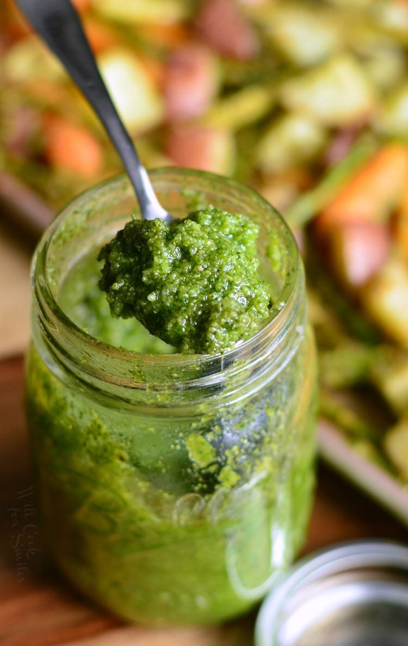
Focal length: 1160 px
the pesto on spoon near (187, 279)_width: 4 cm
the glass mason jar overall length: 13 cm
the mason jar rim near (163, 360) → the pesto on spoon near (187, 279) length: 2 cm
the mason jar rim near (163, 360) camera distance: 29 cm
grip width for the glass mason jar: 8 cm
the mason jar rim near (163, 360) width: 7 cm
